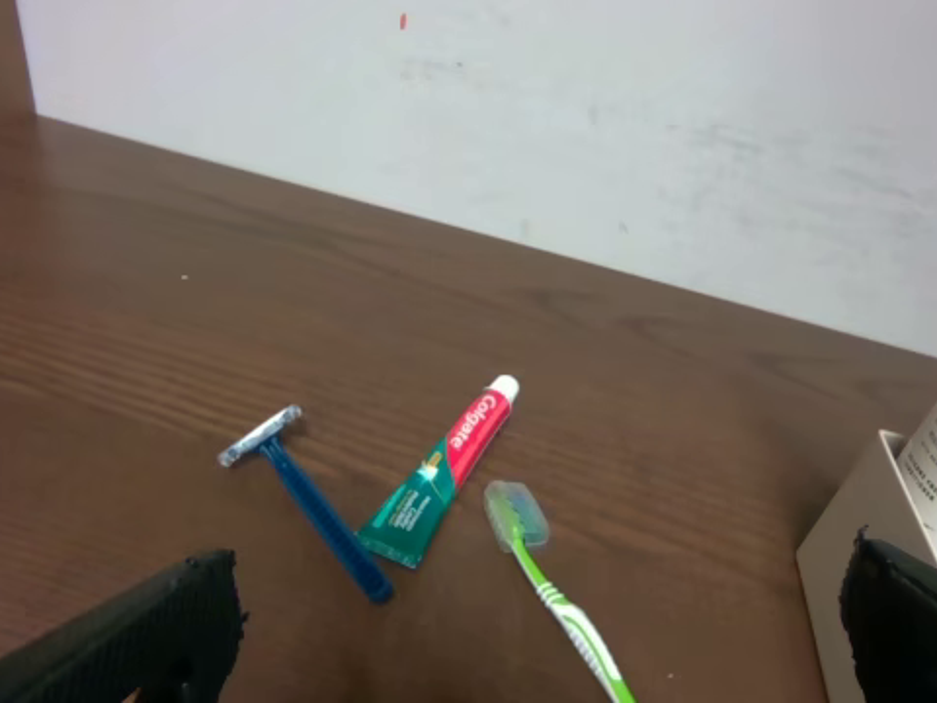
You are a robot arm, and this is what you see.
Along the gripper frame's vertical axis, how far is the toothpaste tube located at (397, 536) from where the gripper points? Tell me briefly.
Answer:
You'd move 0.133 metres down.
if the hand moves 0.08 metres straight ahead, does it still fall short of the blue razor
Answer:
Yes
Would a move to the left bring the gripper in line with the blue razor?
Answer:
Yes
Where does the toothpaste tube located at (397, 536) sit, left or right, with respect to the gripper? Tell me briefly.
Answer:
I'd say left.
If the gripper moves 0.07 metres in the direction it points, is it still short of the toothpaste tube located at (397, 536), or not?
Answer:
Yes
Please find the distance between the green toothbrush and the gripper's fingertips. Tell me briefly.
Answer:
Estimated at 0.230 metres.
